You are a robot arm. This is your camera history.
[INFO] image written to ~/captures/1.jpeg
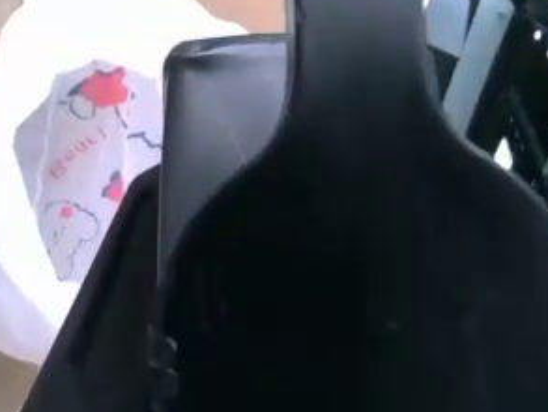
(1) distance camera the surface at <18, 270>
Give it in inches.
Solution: ~16.1 inches
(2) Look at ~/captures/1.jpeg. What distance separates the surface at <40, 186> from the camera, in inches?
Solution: ~22.1 inches
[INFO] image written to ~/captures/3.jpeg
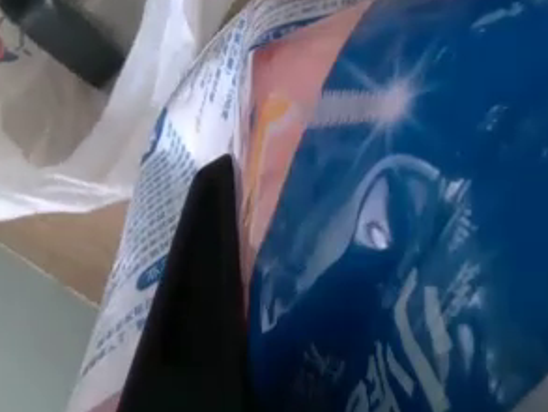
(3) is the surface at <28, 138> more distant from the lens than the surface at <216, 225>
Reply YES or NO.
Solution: YES
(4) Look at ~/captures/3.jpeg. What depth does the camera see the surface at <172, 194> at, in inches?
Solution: ~4.8 inches
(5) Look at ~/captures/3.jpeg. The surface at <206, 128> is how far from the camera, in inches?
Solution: ~4.7 inches
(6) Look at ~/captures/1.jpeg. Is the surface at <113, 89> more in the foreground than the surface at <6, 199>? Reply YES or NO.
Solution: NO
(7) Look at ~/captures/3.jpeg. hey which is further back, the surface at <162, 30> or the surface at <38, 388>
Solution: The surface at <38, 388>
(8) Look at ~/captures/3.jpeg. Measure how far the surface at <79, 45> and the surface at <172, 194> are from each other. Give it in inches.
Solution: ~13.4 inches
